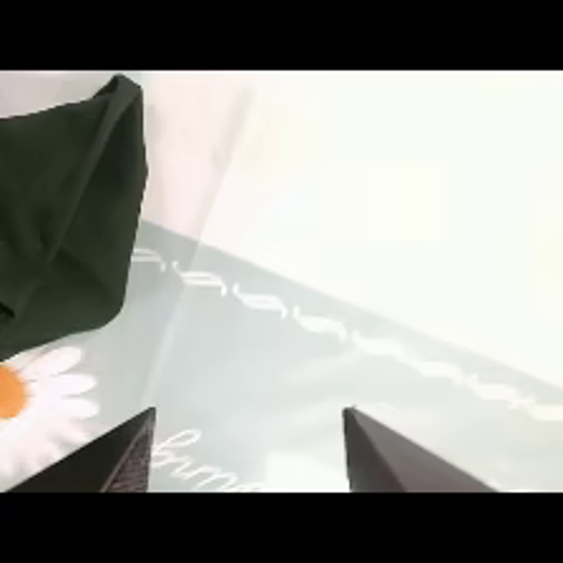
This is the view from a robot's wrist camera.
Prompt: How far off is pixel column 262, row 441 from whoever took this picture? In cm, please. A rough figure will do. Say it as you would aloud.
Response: thirty-five centimetres

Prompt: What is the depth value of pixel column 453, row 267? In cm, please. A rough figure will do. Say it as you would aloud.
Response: thirty-one centimetres

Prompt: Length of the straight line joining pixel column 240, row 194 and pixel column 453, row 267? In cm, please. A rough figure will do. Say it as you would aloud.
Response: twelve centimetres

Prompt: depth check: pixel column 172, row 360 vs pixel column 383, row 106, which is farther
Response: pixel column 172, row 360

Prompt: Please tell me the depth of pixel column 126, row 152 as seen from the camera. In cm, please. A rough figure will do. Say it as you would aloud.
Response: twenty-eight centimetres

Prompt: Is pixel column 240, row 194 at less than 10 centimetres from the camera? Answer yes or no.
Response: no

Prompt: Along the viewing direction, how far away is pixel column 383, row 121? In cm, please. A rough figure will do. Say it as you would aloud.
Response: twenty-eight centimetres

